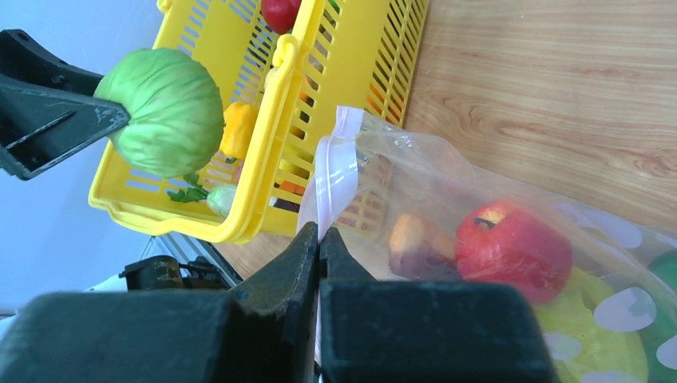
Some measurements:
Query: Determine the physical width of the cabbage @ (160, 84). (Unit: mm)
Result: Around 72 mm across.
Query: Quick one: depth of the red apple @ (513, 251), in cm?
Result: Roughly 23.8 cm.
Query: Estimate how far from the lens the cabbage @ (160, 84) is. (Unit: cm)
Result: Estimated at 25.0 cm.
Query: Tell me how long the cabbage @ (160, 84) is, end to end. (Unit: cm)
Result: Somewhere around 10.1 cm.
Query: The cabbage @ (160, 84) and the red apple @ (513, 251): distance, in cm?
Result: approx 28.1 cm
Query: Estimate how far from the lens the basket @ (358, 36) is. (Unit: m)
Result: Looks like 0.340 m.
